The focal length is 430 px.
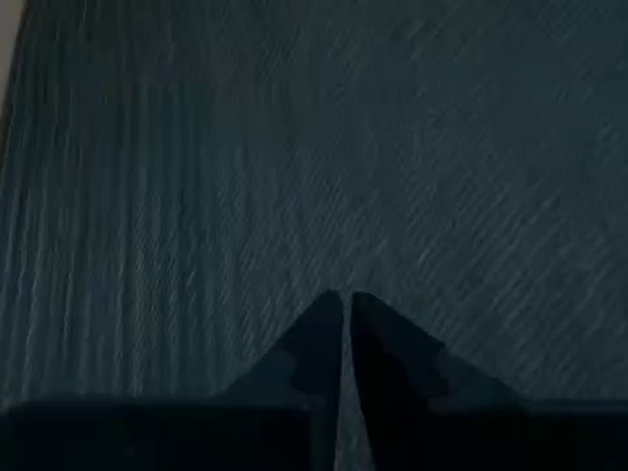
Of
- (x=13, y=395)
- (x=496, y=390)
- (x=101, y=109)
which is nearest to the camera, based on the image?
(x=496, y=390)

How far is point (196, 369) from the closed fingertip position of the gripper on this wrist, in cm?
8.6

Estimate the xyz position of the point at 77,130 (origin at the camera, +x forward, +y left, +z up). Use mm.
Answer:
(214, 121, 54)

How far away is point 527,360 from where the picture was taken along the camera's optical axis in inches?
6.51

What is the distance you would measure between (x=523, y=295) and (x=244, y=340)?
0.116m

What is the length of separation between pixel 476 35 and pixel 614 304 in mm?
149

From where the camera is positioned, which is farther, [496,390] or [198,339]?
[198,339]

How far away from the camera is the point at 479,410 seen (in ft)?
0.141

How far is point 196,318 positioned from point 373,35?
0.569ft

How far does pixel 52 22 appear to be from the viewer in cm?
24.3

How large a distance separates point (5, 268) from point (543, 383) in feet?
0.754

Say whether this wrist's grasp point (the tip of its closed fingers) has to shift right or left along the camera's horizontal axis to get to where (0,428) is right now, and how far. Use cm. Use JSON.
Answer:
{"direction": "left", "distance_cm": 3.5}

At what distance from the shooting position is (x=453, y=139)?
0.670ft

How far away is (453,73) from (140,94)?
0.163m

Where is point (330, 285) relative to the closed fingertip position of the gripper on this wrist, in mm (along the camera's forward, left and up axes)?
(70, 1, -2)

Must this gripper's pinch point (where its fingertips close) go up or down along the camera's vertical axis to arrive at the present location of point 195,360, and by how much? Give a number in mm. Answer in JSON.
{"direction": "down", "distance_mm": 31}

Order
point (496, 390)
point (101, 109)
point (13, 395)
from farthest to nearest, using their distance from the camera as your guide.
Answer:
point (101, 109) > point (13, 395) > point (496, 390)

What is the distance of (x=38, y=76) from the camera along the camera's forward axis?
0.228 m

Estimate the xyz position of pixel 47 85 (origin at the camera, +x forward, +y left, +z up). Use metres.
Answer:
(0.225, 0.144, 0.081)

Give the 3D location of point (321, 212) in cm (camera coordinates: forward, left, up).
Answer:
(19.2, -0.3, 1.0)

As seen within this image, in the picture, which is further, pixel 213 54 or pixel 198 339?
pixel 213 54

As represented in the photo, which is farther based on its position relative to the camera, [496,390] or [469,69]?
[469,69]

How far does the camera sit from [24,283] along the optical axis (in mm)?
182

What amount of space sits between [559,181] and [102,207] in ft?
0.689

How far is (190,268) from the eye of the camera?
183 mm

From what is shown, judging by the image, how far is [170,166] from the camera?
0.667 ft

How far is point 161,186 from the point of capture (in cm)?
19.9
